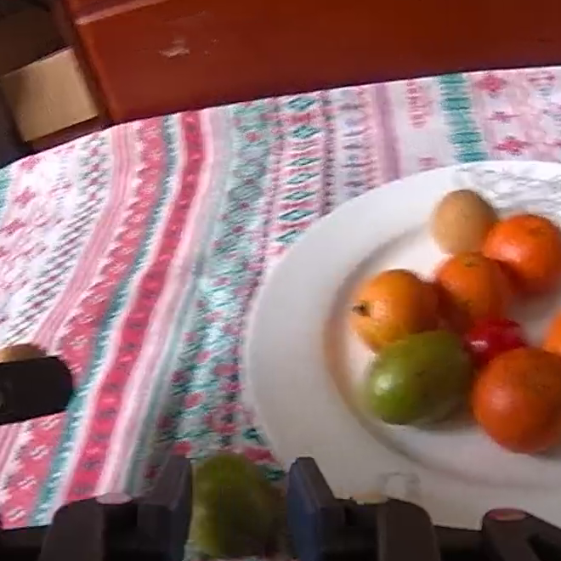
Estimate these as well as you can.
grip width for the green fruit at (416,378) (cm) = 3.5
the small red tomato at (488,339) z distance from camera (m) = 0.195
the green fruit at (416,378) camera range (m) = 0.189
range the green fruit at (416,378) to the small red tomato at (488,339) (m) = 0.029
